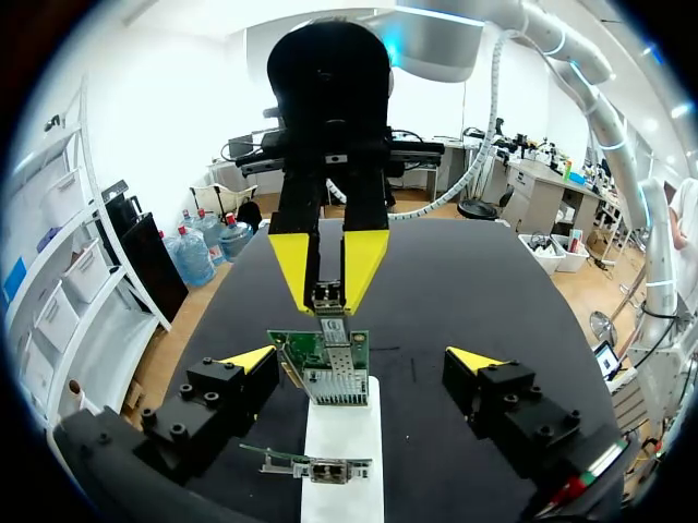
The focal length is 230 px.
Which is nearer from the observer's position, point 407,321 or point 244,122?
point 407,321

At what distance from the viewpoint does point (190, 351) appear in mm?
270

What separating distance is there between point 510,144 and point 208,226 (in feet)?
8.517

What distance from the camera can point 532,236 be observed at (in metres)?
1.524

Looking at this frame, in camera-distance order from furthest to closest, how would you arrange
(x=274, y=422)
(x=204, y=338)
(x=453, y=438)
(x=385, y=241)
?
(x=204, y=338) > (x=274, y=422) > (x=453, y=438) > (x=385, y=241)

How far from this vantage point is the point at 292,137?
4.93 inches

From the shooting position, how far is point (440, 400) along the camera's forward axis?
0.737 feet

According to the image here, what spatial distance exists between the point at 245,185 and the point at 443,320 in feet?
10.919

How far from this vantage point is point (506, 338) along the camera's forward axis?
11.11 inches

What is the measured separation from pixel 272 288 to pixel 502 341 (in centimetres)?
38.9

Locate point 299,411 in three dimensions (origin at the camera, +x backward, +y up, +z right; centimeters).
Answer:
(-22.0, -16.7, -7.0)

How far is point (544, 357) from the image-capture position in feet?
0.791

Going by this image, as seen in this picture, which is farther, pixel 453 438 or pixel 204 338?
pixel 204 338

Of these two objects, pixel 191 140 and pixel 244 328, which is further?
pixel 191 140

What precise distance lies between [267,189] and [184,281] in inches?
75.12

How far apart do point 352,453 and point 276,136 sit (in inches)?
11.27

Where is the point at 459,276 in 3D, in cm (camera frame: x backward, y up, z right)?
(-39.6, -1.8, 18.4)

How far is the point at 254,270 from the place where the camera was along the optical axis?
1.406 ft

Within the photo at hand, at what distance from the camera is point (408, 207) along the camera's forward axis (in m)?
2.452

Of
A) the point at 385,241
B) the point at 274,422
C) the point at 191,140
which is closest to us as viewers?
the point at 385,241

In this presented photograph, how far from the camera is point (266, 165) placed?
13.6 centimetres

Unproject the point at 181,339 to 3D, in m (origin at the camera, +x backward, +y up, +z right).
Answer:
(-1.089, -0.468, -1.145)

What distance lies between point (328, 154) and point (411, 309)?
10.59 inches
